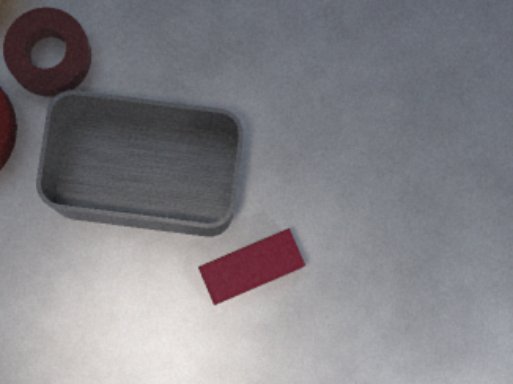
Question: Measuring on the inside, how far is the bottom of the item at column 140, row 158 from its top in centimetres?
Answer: 5

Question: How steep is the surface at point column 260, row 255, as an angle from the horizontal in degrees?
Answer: 0

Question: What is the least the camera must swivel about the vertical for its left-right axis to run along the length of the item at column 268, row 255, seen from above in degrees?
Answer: 23

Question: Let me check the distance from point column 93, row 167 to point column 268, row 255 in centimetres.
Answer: 15

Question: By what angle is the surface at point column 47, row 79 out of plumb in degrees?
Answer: 89

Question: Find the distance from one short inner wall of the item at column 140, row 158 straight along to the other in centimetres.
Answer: 14

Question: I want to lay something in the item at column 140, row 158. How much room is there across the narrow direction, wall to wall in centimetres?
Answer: 8

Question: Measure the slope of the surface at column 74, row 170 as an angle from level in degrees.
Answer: 0

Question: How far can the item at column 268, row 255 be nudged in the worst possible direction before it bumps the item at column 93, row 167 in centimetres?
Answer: 2

